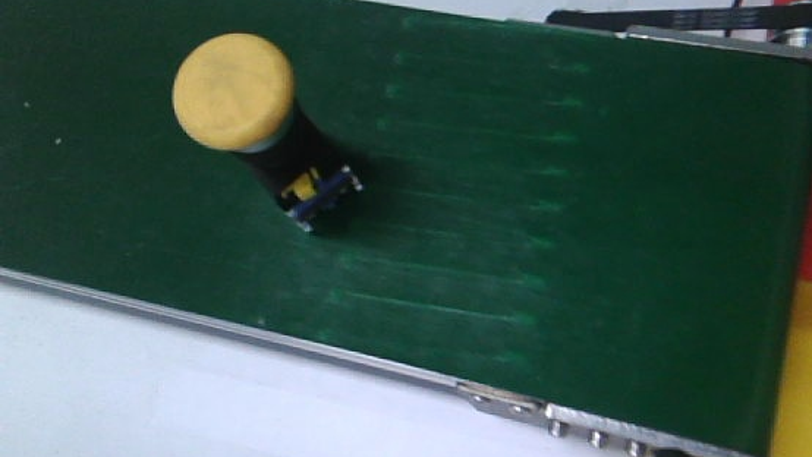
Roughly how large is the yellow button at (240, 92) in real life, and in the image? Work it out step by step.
Real size ≈ 3.6 cm
Edge pixels: (173, 92), (293, 92)
Size in the image = 293 − 173 = 120 px
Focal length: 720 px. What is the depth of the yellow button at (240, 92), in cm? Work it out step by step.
Depth = focal length × real size / size in the image = 720 × 3.6 / 120 = 21.6 cm
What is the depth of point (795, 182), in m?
0.268
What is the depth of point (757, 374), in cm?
25.4
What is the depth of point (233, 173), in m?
0.299
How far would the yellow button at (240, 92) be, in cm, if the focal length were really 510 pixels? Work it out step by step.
Depth = focal length × real size / size in the image = 510 × 3.6 / 120 = 15.3 cm
